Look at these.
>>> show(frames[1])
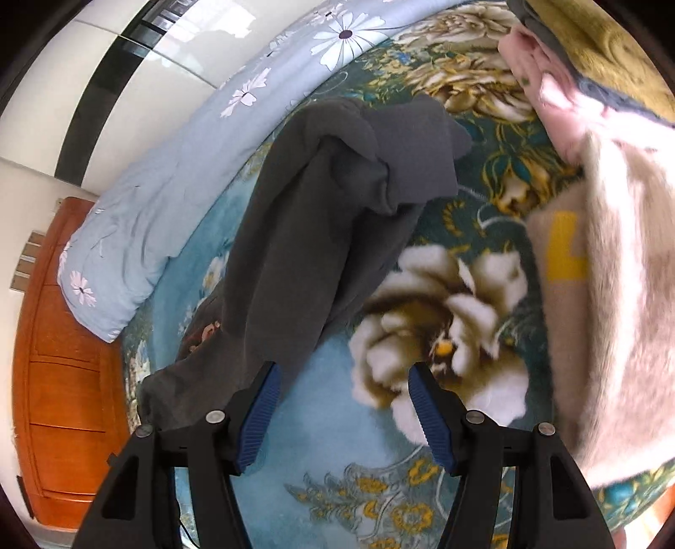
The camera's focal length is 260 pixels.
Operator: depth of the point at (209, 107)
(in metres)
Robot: 0.631
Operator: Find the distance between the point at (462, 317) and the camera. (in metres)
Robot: 0.189
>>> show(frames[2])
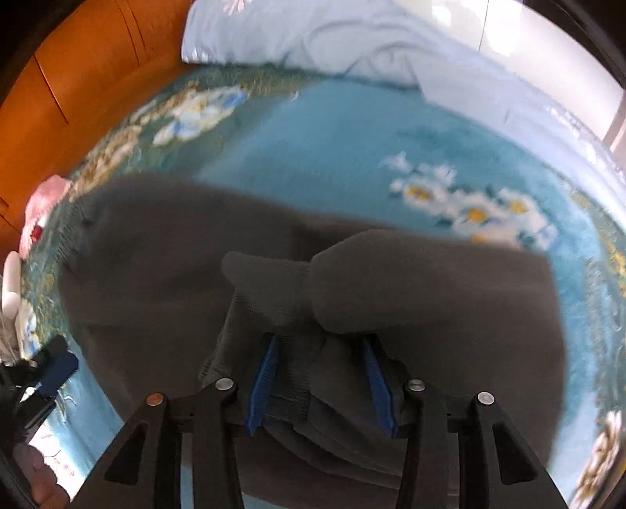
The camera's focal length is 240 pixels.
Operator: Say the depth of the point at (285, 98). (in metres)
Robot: 0.307
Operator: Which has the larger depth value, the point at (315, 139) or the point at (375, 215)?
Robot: point at (315, 139)
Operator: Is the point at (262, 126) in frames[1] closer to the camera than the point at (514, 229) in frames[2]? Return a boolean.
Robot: False
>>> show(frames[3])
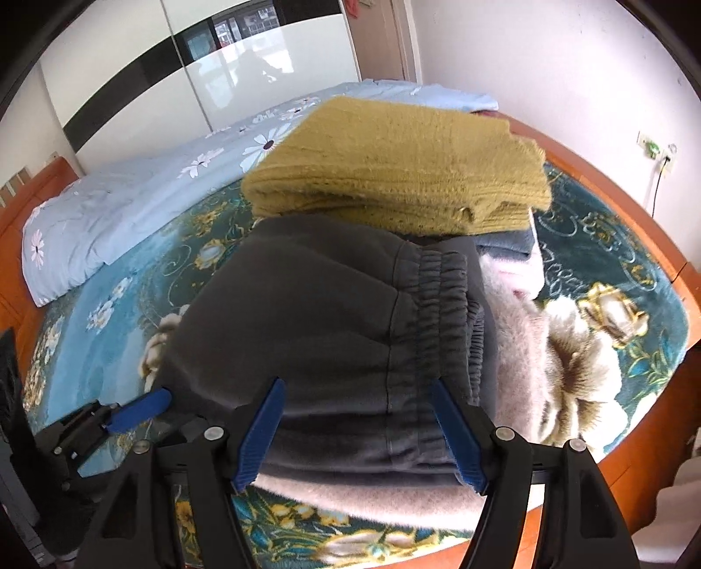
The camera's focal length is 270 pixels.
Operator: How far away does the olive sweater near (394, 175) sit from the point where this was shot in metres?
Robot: 0.173
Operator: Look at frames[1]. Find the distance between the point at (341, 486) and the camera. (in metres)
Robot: 0.207
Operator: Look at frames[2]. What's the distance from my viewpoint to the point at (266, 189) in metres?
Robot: 0.220
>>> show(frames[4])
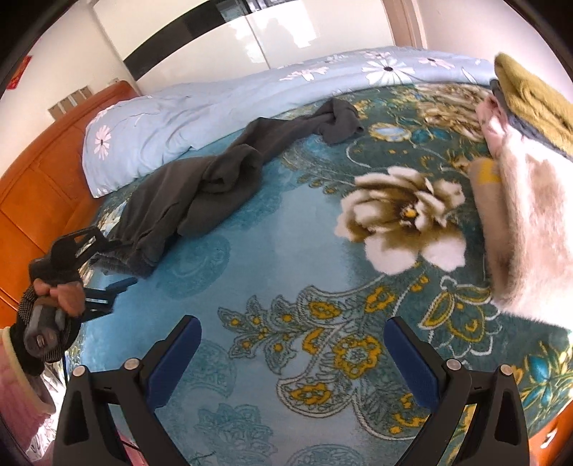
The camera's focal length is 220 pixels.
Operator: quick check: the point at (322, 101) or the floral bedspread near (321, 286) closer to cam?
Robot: floral bedspread near (321, 286)
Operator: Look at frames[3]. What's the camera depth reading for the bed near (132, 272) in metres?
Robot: 0.480
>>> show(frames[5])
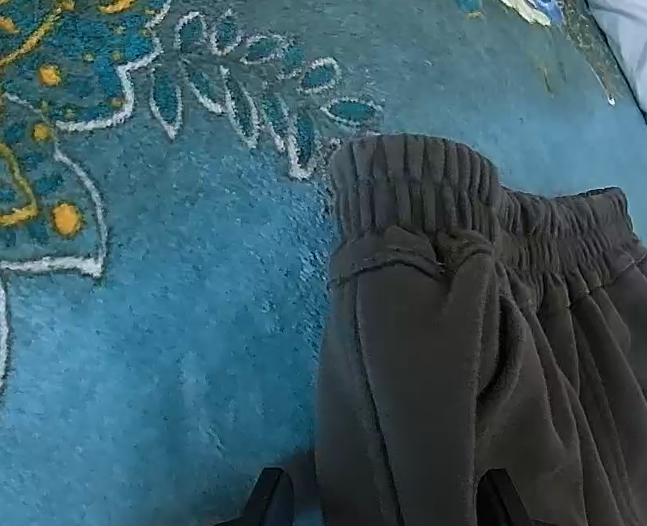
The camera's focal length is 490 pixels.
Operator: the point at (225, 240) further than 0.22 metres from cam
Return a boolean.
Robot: False
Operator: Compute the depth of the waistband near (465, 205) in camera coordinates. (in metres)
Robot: 0.139
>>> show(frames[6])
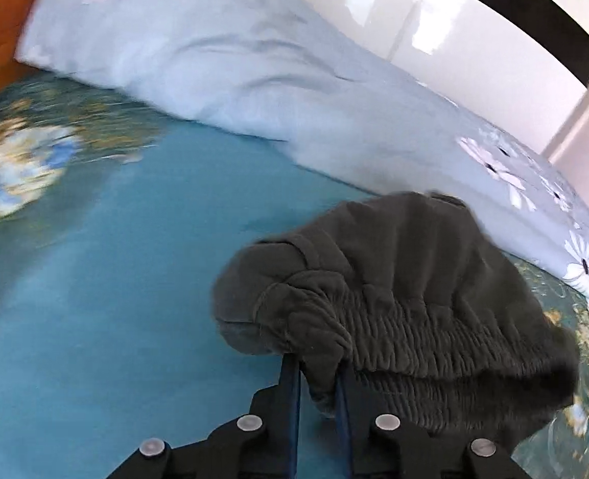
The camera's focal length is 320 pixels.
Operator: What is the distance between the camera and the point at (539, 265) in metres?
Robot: 0.456
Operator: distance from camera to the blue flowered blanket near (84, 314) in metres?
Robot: 0.210
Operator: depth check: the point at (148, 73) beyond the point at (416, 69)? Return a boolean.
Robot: False
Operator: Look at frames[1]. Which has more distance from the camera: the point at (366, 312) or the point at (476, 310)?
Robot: point at (366, 312)
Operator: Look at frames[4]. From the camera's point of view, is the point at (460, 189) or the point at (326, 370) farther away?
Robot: point at (460, 189)
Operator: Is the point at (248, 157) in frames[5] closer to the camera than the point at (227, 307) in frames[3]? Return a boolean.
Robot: True
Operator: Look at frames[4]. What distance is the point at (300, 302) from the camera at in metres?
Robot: 0.209
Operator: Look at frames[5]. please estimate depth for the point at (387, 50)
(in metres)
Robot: 0.188
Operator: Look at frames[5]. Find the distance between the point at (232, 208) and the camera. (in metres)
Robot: 0.123
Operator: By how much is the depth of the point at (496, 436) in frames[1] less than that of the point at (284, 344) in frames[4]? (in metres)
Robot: 0.130
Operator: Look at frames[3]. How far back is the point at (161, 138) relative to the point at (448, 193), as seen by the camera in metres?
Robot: 1.013
